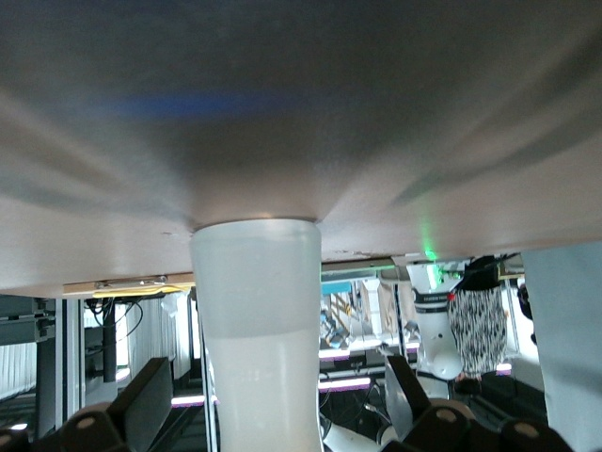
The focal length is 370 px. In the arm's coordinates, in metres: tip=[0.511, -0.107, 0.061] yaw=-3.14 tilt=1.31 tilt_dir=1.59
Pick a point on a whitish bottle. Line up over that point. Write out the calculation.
Whitish bottle: pixel (259, 338)
Spot straight below the gripper: (275, 303)
Offset right in the picture: about -0.009 m
Offset up in the picture: about -0.004 m
Picture right, in the arm's axes = (cos(yaw), sin(yaw)) = (cos(-3.14), sin(-3.14)) = (-1.000, -0.002)
Picture up, in the arm's axes = (-sin(yaw), cos(yaw)) = (0.002, -1.000)
Move = offset right * picture right + offset up * picture up = -0.009 * (-1.000, -0.002) + (-0.004) * (0.002, -1.000) = (0.009, 0.004) m
New position = tip + move = (0.511, -0.107) + (0.009, 0.004) = (0.520, -0.103) m
Distance to move = sqrt(0.009^2 + 0.004^2) = 0.010 m
Lined up before the move (within 0.02 m)? 0.010 < 0.02, so yes
